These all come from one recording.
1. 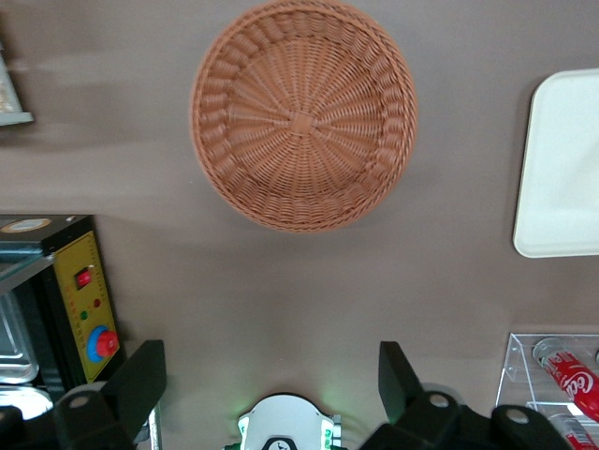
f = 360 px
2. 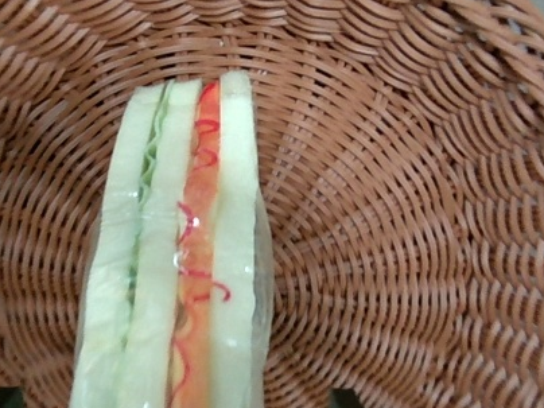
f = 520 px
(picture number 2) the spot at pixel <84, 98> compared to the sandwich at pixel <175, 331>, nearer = The sandwich at pixel <175, 331>
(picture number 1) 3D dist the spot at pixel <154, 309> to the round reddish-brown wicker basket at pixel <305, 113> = 0.428 m
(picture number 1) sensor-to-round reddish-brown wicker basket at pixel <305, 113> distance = 0.502 m
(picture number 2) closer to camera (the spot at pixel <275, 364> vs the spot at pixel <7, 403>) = The spot at pixel <7, 403>
